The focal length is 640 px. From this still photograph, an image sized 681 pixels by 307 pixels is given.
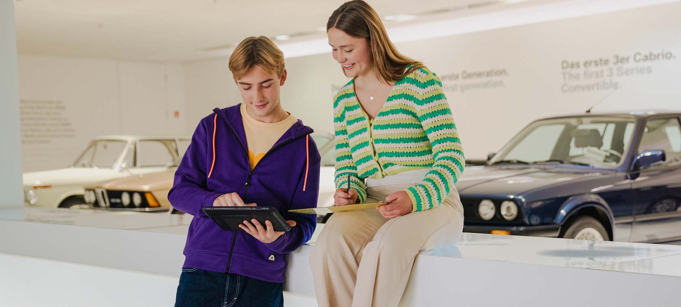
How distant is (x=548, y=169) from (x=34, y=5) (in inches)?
297

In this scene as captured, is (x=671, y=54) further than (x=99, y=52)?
No

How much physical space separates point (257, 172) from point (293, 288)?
462 mm

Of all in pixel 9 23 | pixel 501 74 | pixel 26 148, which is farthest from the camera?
pixel 26 148

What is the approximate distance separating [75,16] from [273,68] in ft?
29.4

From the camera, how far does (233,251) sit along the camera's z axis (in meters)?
2.10

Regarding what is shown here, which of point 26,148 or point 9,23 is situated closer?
point 9,23

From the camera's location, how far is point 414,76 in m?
2.01

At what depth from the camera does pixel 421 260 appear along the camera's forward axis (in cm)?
198

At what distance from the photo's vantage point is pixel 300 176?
7.20ft

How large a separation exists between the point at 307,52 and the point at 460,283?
12.2 meters

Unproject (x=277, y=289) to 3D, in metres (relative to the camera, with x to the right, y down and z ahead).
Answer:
(-0.22, 0.47, 2.24)

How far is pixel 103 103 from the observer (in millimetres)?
15539

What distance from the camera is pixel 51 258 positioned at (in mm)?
3299

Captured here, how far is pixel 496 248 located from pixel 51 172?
751 centimetres

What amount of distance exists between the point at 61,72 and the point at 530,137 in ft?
40.8

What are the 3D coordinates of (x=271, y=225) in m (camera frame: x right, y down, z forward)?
(-0.21, 0.22, 1.96)

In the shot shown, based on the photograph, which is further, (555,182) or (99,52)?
(99,52)

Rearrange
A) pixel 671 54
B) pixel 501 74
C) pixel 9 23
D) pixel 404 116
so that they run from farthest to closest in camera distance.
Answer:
pixel 501 74
pixel 671 54
pixel 9 23
pixel 404 116

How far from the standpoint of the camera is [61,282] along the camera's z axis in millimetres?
3307

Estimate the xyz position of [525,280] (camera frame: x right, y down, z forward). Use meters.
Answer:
(0.53, 0.36, 1.83)

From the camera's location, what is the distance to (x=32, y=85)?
1424 cm

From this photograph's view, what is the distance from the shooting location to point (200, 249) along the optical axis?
83.3 inches
